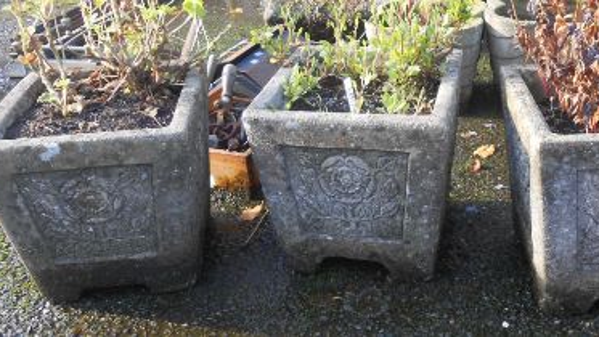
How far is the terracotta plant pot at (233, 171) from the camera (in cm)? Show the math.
Opposite edges: (209, 173), (255, 173)
Real size ≈ 21.0 cm
Apparent size = 255 - 209 = 46 px
Focal length ≈ 680 px
Depth = focal length × real size / apparent size = 680 × 21.0 / 46 = 310.4 cm
